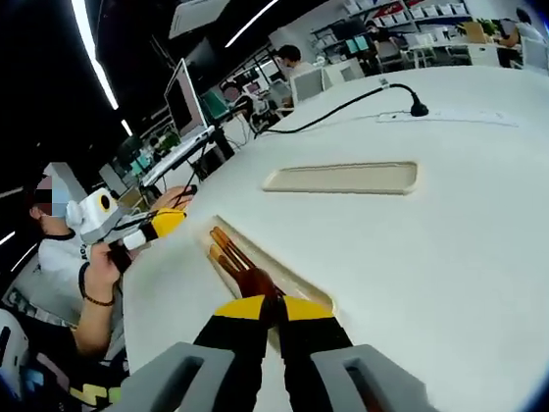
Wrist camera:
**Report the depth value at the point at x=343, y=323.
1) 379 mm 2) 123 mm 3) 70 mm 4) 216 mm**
2

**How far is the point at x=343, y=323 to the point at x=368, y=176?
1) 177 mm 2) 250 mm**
1

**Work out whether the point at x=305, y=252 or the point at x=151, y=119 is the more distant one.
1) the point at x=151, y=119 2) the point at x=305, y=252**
1

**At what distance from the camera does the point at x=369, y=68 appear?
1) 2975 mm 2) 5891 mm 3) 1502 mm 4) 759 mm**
1

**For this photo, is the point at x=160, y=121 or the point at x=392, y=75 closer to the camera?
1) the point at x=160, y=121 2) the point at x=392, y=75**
2

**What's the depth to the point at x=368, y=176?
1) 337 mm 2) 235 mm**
2

